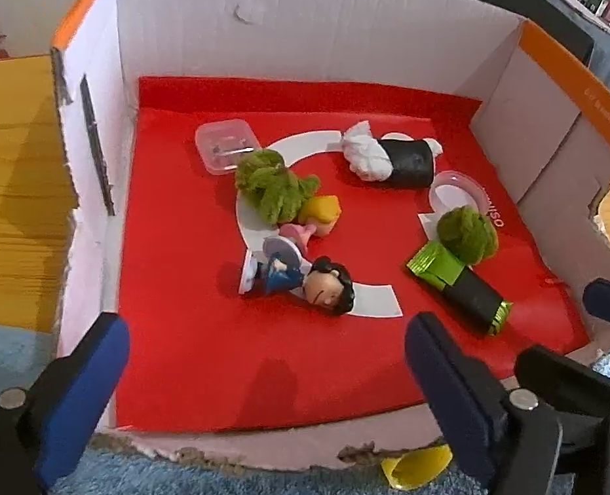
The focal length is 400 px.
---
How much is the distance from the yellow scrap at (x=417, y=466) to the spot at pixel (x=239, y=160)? 0.175 m
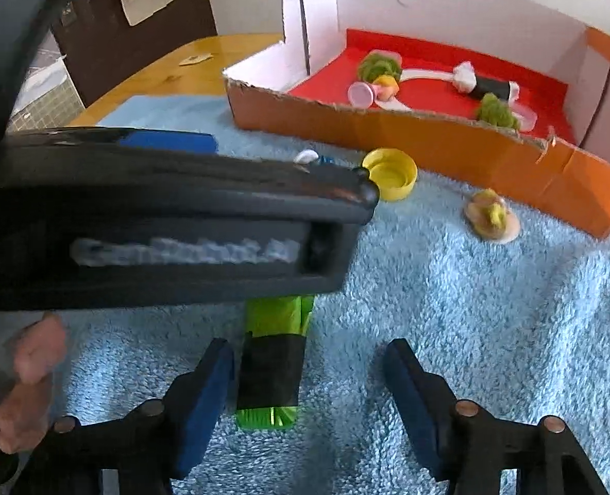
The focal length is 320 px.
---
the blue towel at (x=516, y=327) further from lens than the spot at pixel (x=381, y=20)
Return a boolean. false
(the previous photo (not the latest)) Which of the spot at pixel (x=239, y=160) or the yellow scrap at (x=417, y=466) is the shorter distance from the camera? the yellow scrap at (x=417, y=466)
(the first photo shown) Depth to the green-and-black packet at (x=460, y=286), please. 0.200 m
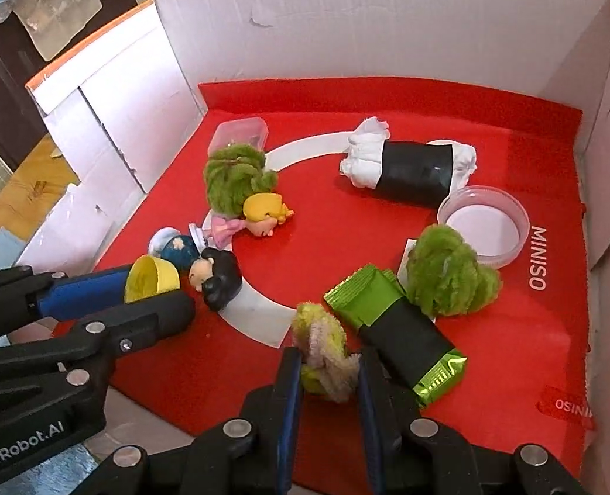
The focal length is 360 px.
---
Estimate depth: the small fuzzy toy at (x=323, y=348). 0.111 m
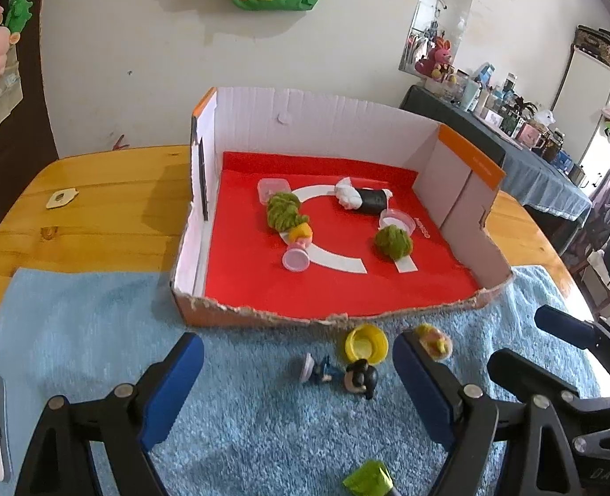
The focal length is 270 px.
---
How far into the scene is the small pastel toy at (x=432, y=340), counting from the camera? 0.185 m
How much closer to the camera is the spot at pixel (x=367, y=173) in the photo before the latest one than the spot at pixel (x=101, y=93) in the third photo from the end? 0.775 m
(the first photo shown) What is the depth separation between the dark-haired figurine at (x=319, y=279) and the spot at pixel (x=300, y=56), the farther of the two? 0.057 m
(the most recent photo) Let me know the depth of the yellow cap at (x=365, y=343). 0.185 m
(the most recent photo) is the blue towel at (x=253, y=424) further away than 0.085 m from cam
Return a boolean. true
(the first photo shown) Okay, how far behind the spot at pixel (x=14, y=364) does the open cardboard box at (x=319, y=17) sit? 0.076 m
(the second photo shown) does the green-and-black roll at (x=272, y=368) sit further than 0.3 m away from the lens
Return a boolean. false
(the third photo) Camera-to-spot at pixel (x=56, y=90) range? 0.151 m
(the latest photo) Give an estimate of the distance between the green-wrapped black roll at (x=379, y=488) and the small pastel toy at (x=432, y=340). 0.117 m
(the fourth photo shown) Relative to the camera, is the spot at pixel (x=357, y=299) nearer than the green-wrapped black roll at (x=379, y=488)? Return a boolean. false
